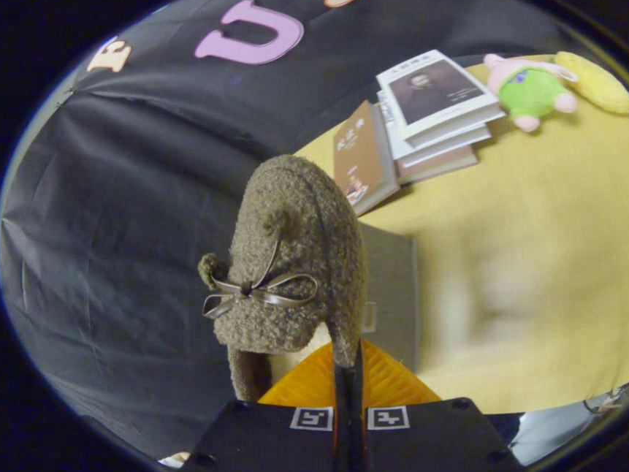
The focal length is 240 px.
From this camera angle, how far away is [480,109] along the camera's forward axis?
230mm

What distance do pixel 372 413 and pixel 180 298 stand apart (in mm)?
831

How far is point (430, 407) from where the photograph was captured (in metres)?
0.053

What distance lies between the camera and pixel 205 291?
775mm

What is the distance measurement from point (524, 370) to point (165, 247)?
3.191ft

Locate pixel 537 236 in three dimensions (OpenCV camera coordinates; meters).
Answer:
(0.303, -0.007, 0.225)

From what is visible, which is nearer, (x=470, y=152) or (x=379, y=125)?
(x=470, y=152)

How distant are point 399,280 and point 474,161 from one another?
0.859 feet

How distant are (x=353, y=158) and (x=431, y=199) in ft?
0.651

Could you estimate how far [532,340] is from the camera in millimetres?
186

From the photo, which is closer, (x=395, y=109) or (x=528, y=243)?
(x=528, y=243)

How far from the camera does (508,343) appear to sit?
0.214 m

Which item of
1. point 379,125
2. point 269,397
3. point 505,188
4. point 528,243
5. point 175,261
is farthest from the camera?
point 175,261

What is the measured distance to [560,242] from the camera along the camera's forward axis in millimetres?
193

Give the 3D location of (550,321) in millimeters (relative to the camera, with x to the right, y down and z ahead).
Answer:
(301, 124, 176)

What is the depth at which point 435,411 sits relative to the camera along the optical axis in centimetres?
5.0

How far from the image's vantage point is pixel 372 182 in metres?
0.396

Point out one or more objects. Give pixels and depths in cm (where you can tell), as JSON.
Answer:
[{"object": "grey panel", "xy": [390, 293], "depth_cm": 29.6}, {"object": "fuzzy olive-brown shoe", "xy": [296, 257]}, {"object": "yellow tabletop", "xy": [573, 234]}, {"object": "brown book", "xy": [361, 157], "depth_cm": 45.0}]
